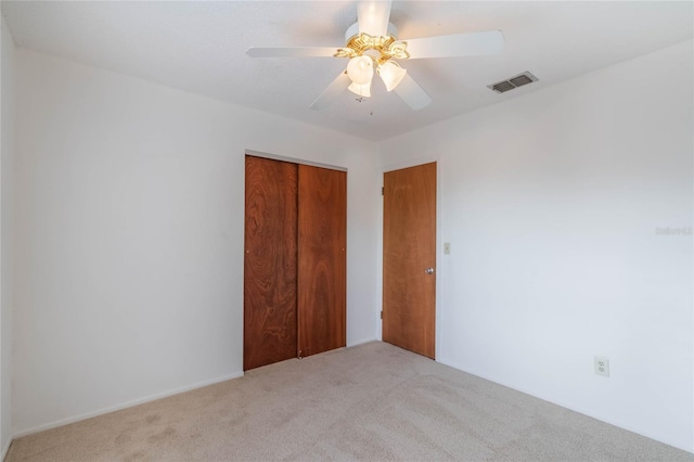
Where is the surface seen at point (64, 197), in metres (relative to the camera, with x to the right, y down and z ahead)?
(-1.84, -0.22, 2.14)

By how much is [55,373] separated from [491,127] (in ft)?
12.1

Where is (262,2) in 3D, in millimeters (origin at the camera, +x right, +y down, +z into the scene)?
(-406, -1104, 1585)

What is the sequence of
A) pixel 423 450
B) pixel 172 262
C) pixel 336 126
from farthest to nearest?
pixel 336 126 > pixel 172 262 > pixel 423 450

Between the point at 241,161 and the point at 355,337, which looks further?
the point at 355,337

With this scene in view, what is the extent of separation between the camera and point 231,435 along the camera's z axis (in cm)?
200

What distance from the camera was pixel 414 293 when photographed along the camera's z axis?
3.46 metres

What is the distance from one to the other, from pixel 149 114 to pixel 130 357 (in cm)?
178

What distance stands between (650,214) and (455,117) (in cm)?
168

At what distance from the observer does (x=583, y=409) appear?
2.26m

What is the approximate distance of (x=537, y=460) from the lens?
1794mm

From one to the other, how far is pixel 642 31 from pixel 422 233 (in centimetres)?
212

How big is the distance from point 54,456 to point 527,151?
3670 mm

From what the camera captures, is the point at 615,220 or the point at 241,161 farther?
the point at 241,161

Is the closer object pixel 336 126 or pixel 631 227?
pixel 631 227

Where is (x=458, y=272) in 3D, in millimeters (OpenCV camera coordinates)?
(1044, 392, 3078)

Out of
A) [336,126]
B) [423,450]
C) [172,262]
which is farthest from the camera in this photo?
[336,126]

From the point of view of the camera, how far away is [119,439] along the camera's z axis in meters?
1.96

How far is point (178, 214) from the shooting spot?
2.56 metres

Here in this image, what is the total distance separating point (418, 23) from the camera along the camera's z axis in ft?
5.67

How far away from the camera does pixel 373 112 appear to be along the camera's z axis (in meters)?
2.97

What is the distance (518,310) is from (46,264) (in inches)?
133

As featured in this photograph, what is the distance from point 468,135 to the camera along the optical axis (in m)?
3.01
